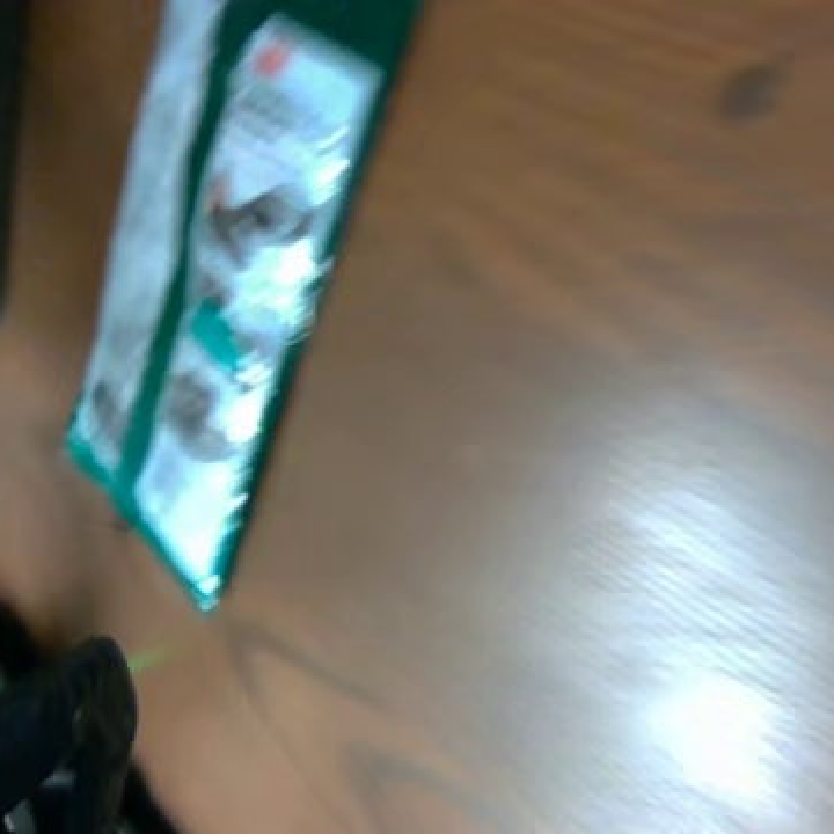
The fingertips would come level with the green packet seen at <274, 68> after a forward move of 23.3 centimeters.
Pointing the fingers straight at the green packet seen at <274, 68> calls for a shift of 8.2 centimeters to the left and 7.2 centimeters up.
